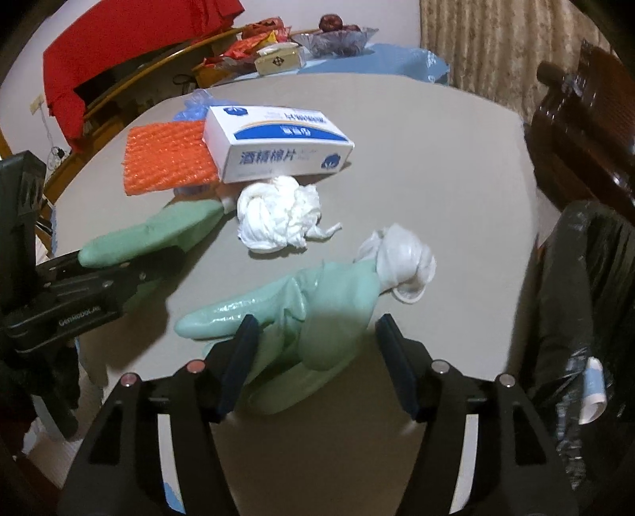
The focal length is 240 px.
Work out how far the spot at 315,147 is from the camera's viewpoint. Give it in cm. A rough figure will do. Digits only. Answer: 16
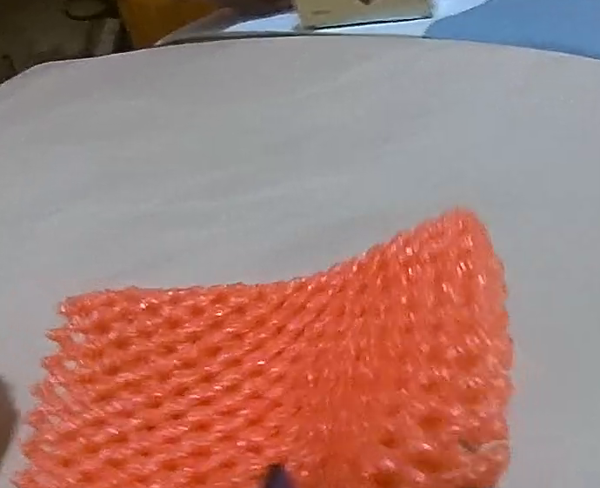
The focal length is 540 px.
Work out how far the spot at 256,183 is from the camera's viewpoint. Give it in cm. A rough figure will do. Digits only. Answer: 26
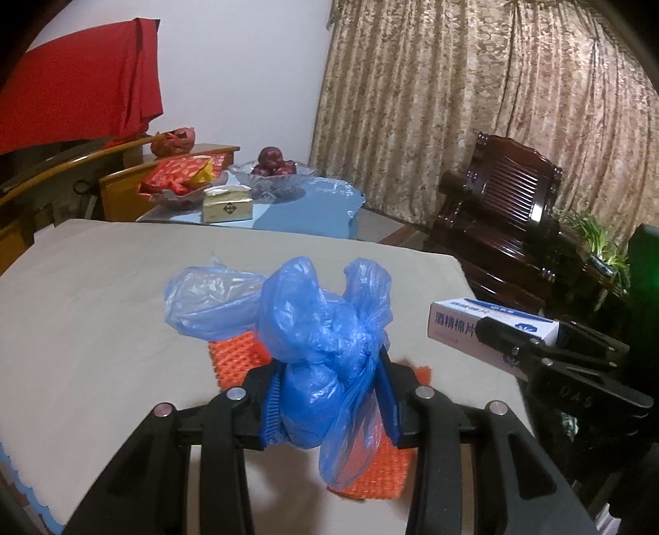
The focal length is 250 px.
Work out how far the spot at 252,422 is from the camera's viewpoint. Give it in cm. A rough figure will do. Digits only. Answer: 7
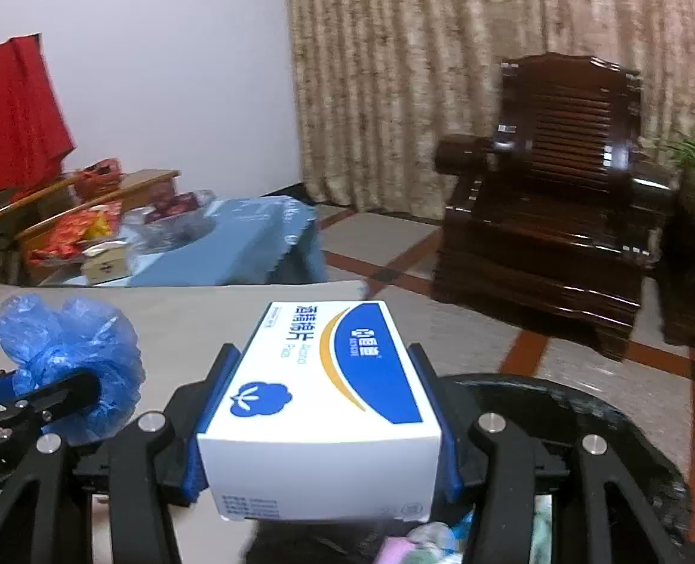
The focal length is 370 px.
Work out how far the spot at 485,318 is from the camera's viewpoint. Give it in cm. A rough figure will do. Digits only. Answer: 129
